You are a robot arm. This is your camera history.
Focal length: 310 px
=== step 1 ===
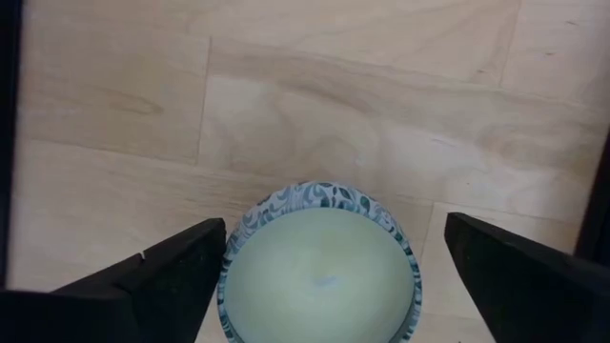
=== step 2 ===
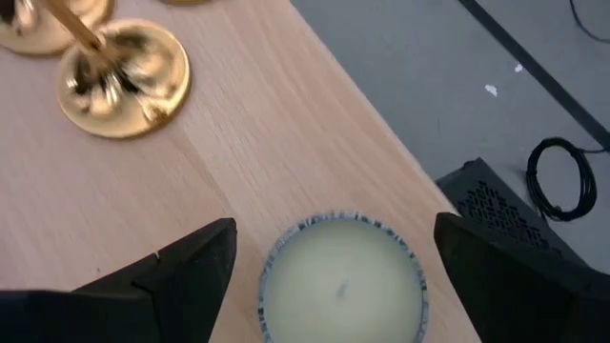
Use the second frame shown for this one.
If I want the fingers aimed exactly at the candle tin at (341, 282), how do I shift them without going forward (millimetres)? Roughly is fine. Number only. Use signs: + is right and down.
[+2, +21]
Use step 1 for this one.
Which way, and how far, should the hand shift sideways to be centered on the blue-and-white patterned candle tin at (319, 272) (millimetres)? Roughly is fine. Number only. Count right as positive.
-7
